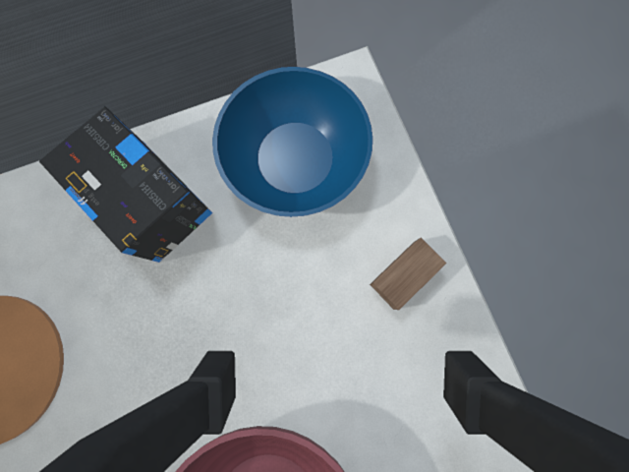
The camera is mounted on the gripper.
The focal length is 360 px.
nearer item, the spot at pixel 160,351 vs the box located at 125,188 - The box located at 125,188.
farthest of the spot at pixel 387,55 and the bowl located at 292,142 - The spot at pixel 387,55.
true distance the bowl located at 292,142 to the box located at 125,188 - 114 mm.
the block located at 408,273 distance from viewpoint - 227 mm.
